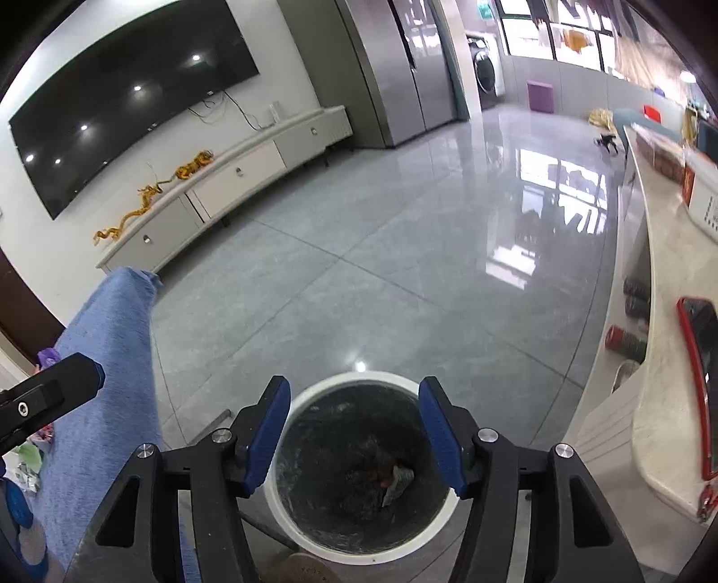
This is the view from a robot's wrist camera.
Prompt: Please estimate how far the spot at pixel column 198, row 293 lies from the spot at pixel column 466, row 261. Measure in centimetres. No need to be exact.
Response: Straight line: 114cm.

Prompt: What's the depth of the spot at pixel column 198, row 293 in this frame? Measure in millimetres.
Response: It's about 1150mm away.

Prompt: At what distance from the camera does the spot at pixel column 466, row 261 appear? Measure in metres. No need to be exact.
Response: Depth: 0.80m.

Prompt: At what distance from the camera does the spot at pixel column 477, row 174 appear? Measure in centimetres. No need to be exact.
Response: That's 116cm.

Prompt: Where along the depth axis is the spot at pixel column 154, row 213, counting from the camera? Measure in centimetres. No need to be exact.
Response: The spot at pixel column 154, row 213 sits about 112cm away.

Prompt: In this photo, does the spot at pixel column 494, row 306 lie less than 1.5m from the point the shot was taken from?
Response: Yep

